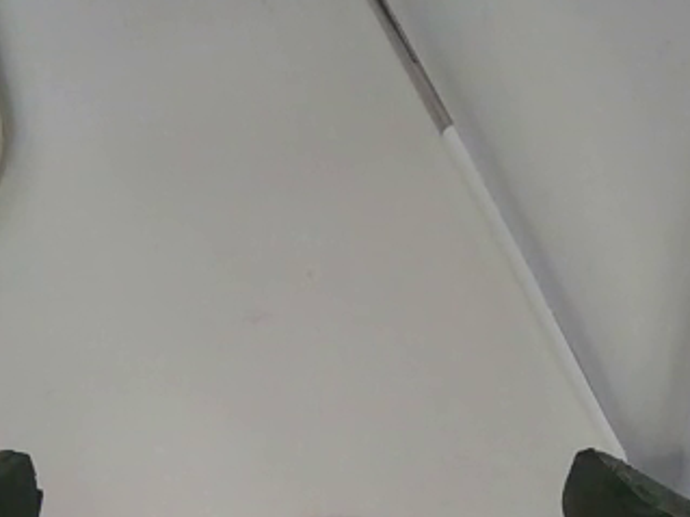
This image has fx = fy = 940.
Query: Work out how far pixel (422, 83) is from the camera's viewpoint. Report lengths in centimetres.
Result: 34.1 cm
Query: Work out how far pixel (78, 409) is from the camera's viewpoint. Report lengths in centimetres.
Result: 35.1 cm
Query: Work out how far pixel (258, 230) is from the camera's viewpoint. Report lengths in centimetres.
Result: 34.7 cm
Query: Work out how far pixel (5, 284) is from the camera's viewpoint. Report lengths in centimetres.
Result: 36.0 cm
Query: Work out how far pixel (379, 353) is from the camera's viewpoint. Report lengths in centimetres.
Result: 33.5 cm
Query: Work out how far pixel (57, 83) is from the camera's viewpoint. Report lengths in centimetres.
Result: 36.5 cm
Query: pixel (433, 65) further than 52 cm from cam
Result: no
